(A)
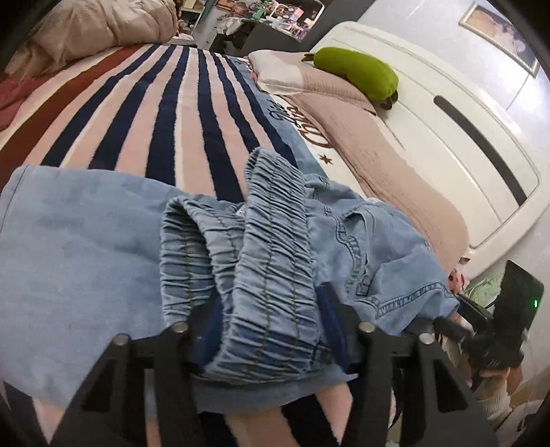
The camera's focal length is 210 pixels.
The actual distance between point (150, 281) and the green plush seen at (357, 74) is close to 87.6 centimeters.
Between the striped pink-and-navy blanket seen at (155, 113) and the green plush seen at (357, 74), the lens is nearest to the striped pink-and-navy blanket.
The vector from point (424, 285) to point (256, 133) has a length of 34.0 centimeters.
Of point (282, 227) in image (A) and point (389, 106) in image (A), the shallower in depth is point (282, 227) in image (A).
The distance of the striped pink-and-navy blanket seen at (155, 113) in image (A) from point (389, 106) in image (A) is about 84.8 centimeters.
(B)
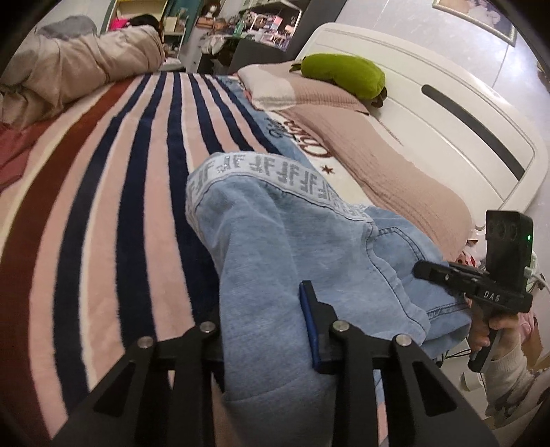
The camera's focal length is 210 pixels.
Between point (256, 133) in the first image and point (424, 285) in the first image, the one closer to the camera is point (424, 285) in the first image.
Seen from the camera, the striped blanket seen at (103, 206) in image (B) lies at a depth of 18.6 centimeters.
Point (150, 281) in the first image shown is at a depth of 11.0 centimeters.
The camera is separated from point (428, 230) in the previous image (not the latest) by 32.0 centimeters.
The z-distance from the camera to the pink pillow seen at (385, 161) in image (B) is 46.2 centimeters.
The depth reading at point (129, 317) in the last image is 13.0 centimeters.
